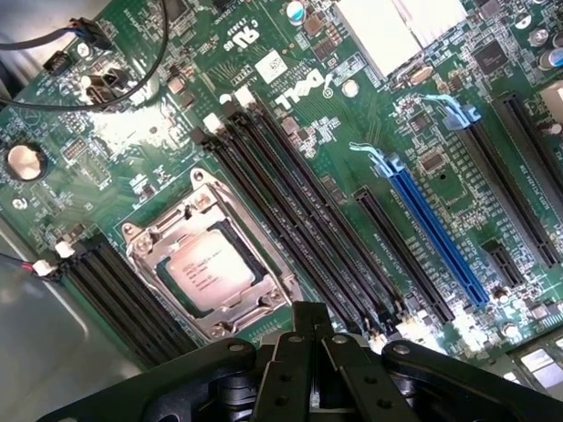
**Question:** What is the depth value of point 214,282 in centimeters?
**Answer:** 21.1

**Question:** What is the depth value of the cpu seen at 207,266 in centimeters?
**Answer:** 20.8

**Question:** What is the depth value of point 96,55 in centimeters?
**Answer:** 19.3

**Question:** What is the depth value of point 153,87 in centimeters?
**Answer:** 19.4

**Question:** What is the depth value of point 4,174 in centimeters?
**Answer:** 21.7

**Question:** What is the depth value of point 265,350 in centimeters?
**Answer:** 11.1

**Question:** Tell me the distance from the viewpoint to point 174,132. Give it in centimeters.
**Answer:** 19.9

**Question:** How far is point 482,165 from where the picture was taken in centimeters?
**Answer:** 18.2

